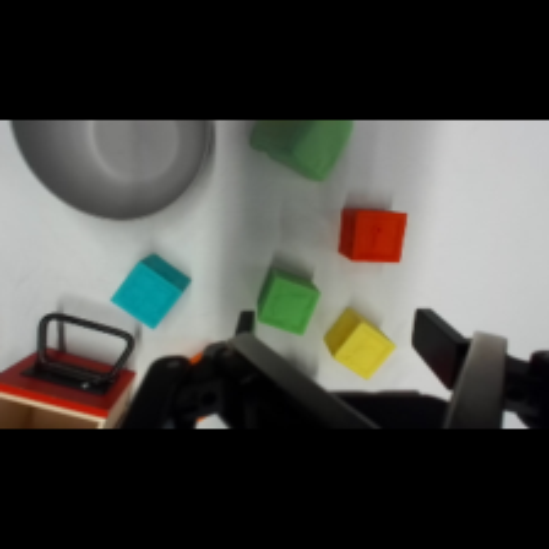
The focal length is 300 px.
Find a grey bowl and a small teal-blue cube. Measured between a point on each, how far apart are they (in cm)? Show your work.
Grey bowl: at (116, 165), depth ≈ 33.4 cm
Small teal-blue cube: at (150, 290), depth ≈ 32.1 cm
Offset in the image plane ≈ 14.7 cm
Depth offset = 33.4 − 32.1 = 1.3 cm
Distance = √(offset in the image plane² + depth offset²) = √(14.7² + 1.3²) = 14.8 cm
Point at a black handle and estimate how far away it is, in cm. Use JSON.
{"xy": [77, 349], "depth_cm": 38.1}
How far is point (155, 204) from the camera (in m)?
0.31
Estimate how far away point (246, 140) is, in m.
0.34
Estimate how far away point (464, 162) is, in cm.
36.9
